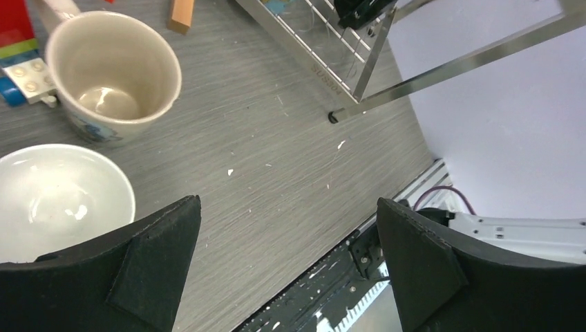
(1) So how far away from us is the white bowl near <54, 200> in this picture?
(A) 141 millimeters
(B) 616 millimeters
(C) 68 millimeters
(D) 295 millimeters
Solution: D
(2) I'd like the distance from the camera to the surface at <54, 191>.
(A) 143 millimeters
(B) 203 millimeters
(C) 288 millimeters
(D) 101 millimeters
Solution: C
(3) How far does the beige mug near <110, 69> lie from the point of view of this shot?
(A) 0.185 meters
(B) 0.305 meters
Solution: B
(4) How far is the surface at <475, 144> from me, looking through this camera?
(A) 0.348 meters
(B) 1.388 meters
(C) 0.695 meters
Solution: C
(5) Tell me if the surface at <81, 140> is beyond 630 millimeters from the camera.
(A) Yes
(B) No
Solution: B
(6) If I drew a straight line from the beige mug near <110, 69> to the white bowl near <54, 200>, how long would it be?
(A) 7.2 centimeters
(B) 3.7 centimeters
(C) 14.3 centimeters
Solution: C
